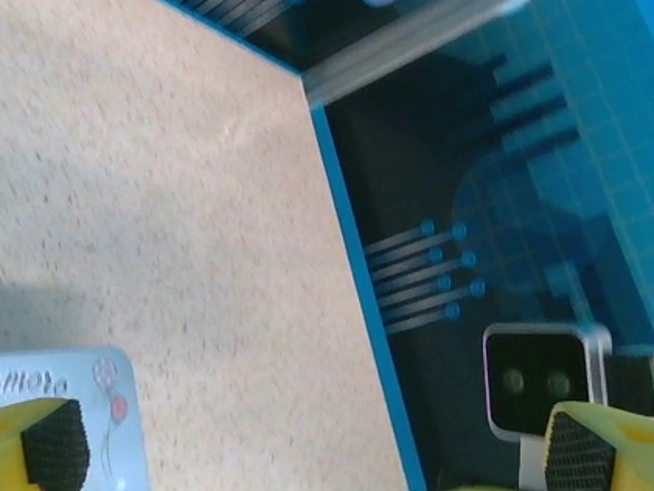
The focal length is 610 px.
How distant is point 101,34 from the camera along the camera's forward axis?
0.514 metres

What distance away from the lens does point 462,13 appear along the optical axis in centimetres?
76.8

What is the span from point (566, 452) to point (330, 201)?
704mm

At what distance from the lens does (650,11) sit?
67.6cm

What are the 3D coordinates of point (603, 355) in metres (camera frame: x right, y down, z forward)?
(0.099, 0.039, 0.223)

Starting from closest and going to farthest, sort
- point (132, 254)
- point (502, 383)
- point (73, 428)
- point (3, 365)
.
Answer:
point (73, 428) < point (502, 383) < point (3, 365) < point (132, 254)

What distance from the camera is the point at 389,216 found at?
0.825 meters

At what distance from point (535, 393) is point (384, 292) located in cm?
58.8

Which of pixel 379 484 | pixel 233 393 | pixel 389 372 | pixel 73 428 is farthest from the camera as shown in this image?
pixel 389 372

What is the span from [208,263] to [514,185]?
40.1cm

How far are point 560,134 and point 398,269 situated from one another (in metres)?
0.261

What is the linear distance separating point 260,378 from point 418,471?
0.309 metres

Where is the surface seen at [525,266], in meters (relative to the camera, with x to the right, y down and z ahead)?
(0.235, 0.024, 0.729)

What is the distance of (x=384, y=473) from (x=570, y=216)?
0.358 metres

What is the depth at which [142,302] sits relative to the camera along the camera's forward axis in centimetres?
45.7

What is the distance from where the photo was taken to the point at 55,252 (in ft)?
1.327

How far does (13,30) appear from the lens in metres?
0.432

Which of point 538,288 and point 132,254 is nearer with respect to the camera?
point 132,254

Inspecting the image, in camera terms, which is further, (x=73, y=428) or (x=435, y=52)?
(x=435, y=52)

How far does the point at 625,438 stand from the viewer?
0.258 feet

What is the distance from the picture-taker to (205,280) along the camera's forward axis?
0.529 m

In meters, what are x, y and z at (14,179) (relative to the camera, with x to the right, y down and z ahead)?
(-0.210, -0.044, 0.395)

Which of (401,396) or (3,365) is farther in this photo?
(401,396)
